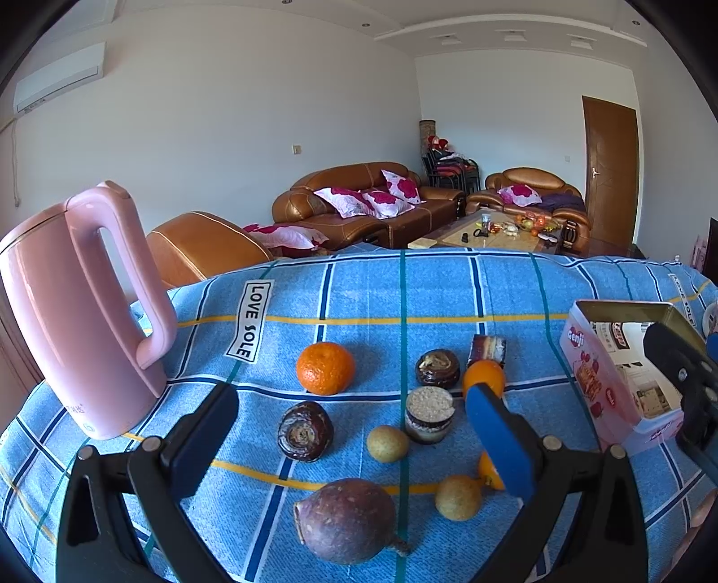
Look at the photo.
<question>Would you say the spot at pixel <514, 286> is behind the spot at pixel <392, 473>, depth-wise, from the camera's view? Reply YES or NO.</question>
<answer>YES</answer>
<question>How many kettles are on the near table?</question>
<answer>There is one kettle on the table.</answer>
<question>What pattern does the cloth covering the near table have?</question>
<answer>It has a plaid pattern of crossing lines.</answer>
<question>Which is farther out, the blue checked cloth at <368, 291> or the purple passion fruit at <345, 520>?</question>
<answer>The blue checked cloth is further away.</answer>
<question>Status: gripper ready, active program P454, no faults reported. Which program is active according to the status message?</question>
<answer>Program P454</answer>
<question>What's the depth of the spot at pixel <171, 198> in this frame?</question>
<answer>Looks like 1625 millimeters.</answer>
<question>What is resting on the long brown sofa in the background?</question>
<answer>White and pink cushions are resting on the sofa.</answer>
